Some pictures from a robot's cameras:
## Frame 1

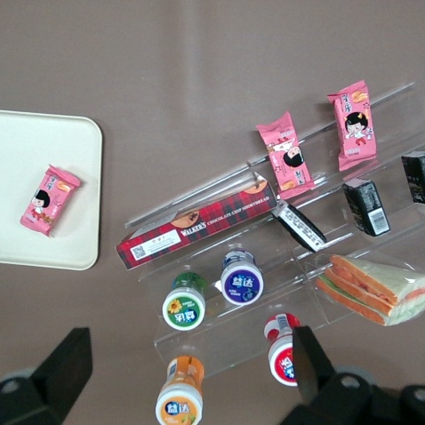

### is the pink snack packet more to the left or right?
left

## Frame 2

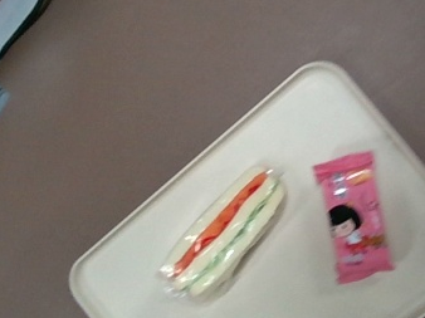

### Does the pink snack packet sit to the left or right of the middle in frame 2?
right

